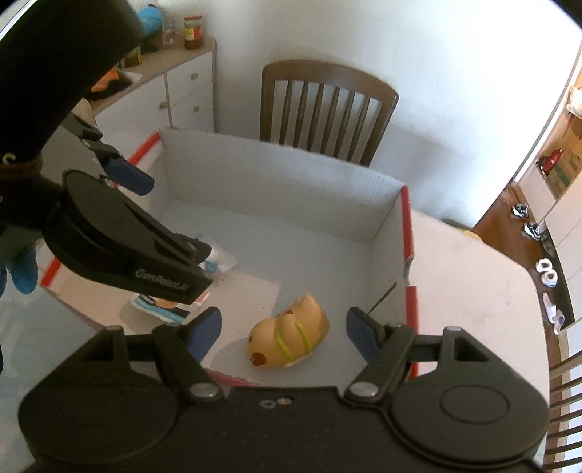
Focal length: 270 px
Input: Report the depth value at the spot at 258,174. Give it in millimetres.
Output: approximately 285 mm
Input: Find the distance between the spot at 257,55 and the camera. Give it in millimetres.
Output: approximately 793 mm
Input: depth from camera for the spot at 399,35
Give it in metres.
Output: approximately 0.599 m
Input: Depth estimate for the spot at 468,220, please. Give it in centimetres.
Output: approximately 105.3 cm
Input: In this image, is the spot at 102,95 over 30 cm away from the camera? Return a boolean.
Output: true
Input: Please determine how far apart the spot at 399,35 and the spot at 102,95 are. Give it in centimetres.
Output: approximately 86.2 cm
